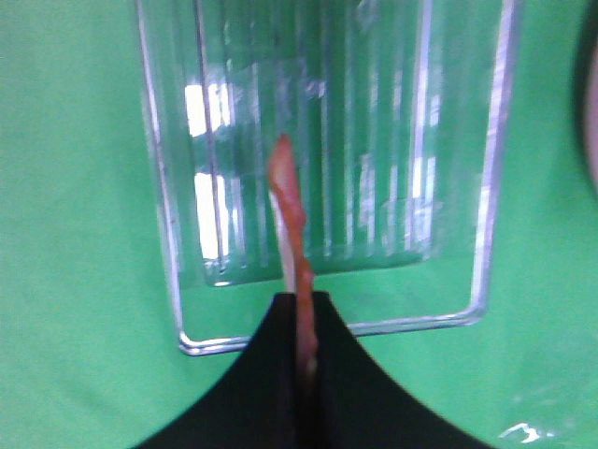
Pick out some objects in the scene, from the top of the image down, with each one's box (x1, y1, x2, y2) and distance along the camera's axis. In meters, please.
- clear plastic tray: [136, 0, 518, 355], 0.220 m
- pink round object: [584, 48, 598, 189], 0.217 m

